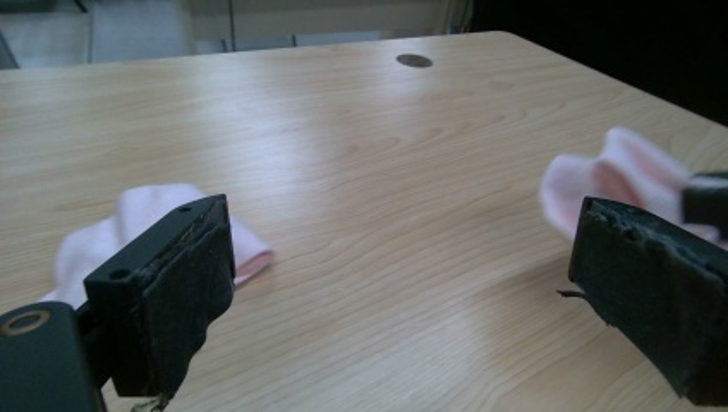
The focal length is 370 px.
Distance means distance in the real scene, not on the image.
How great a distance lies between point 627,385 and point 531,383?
0.049m

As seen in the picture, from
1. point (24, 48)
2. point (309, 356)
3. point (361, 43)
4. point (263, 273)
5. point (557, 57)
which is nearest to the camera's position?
point (309, 356)

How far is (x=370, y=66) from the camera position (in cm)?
46.6

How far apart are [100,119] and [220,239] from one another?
312 millimetres

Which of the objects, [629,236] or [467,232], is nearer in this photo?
[629,236]

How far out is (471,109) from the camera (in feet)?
1.315

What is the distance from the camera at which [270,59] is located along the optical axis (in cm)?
45.3

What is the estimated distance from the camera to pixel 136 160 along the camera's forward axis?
0.913ft

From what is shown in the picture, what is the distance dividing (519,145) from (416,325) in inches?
9.11

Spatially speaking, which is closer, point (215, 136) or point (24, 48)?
point (215, 136)

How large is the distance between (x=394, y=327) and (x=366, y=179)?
12.6 centimetres

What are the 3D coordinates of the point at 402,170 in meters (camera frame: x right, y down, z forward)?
(0.031, -0.029, 0.302)

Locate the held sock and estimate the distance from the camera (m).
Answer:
[615,169], 0.171 m

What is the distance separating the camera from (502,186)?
299 mm

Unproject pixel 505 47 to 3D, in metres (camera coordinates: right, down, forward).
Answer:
(0.222, -0.251, 0.584)

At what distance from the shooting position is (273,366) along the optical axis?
0.568 feet

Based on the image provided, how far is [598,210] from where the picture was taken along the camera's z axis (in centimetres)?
8.2

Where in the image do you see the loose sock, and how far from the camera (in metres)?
[141, 210], 0.205 metres

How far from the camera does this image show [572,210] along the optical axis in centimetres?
18.7
